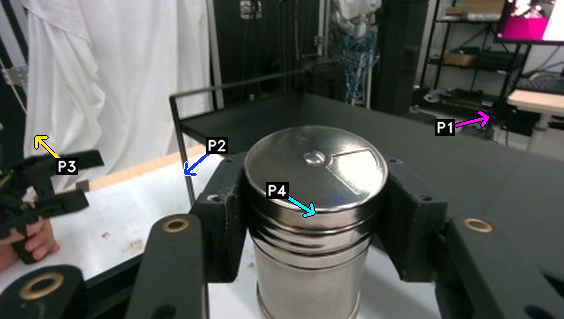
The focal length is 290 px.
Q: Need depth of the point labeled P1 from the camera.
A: The depth is 2465mm.
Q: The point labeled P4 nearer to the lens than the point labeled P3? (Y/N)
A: Y.
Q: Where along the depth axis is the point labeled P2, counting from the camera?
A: I'd say 365mm.
